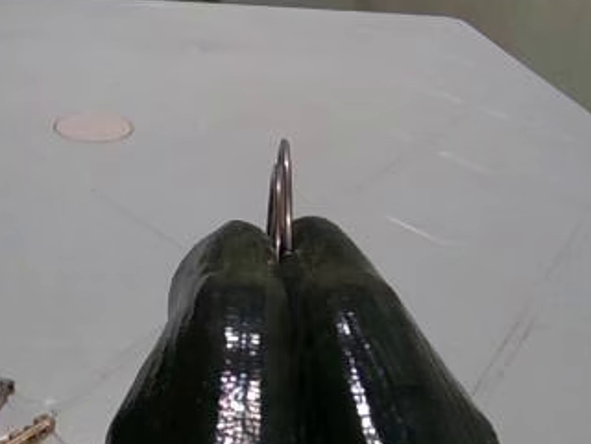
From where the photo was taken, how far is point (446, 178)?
456 millimetres

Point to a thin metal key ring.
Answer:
(279, 195)

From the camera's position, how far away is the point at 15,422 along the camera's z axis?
0.232m

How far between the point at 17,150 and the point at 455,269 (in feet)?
0.814

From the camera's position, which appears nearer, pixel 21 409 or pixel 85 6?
pixel 21 409

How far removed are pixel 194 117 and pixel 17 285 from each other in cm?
22.5

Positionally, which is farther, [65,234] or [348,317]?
[65,234]

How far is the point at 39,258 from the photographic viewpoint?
12.59 inches

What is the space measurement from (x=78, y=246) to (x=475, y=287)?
18.0 centimetres

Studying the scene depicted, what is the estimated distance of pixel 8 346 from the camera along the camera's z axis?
264mm

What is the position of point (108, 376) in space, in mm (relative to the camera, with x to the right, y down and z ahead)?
(-66, 54, 258)

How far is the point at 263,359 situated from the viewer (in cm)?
6.7

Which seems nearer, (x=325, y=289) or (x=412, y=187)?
(x=325, y=289)

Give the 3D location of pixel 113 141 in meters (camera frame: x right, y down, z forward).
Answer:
(-0.111, -0.049, 0.446)

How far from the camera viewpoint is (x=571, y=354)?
0.312 metres

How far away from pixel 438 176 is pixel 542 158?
9.0 centimetres

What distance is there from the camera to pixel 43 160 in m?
0.411

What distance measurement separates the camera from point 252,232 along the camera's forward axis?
0.093 meters
